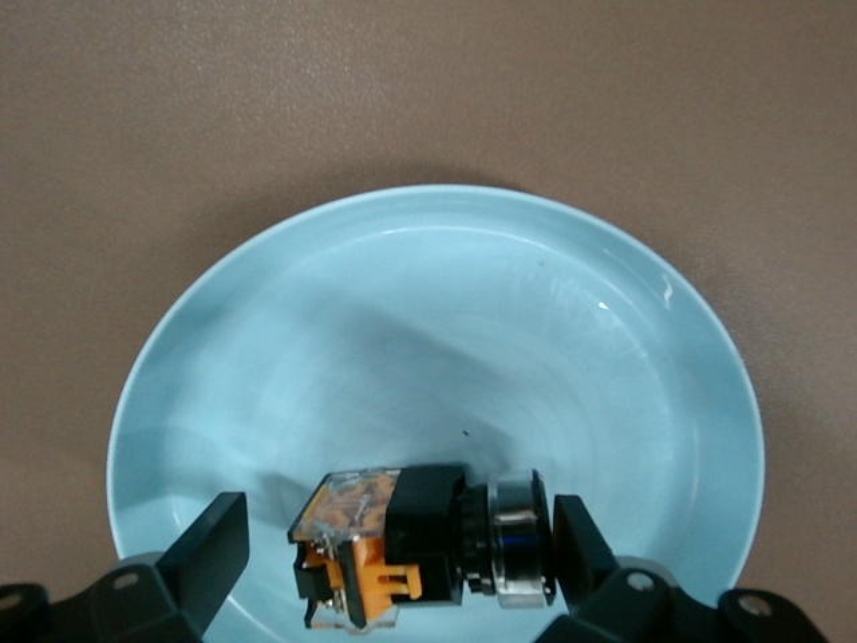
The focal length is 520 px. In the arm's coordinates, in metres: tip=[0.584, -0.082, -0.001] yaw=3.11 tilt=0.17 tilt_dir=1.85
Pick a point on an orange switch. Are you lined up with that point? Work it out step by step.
Orange switch: pixel (421, 544)
Spot straight below the gripper: (400, 523)
Error right in the image ≈ 0.006 m
Error up in the image ≈ 0.016 m, ignoring height (the point only appears below the landing spot because of the viewpoint)
Image right, in the arm's axes = (cos(yaw), sin(yaw)) = (cos(3.11), sin(3.11)) = (-1.000, 0.032)
Image up, in the arm's axes = (-sin(yaw), cos(yaw)) = (-0.032, -1.000)
Move = error right × image right + error up × image up = 0.006 × (-1.000, 0.032) + 0.016 × (-0.032, -1.000) = (-0.007, -0.016) m
Goal = tip + move = (0.584, -0.082) + (-0.007, -0.016) = (0.577, -0.098) m
Length of the move = √((-0.007)² + (-0.016)²) = 0.017 m
Lined up (within 0.02 m)? 0.017 < 0.02, so yes
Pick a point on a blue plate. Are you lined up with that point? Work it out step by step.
Blue plate: pixel (430, 322)
Spot straight below the gripper: (400, 523)
Error right in the image ≈ 0.011 m
Error up in the image ≈ 0.065 m
Image right, in the arm's axes = (cos(yaw), sin(yaw)) = (cos(3.11), sin(3.11)) = (-1.000, 0.032)
Image up, in the arm's axes = (-sin(yaw), cos(yaw)) = (-0.032, -1.000)
Move = error right × image right + error up × image up = 0.011 × (-1.000, 0.032) + 0.065 × (-0.032, -1.000) = (-0.013, -0.065) m
Goal = tip + move = (0.584, -0.082) + (-0.013, -0.065) = (0.571, -0.147) m
Length of the move = √((-0.013)² + (-0.065)²) = 0.066 m
Lined up (within 0.02 m)? 0.066 ≥ 0.02, so no
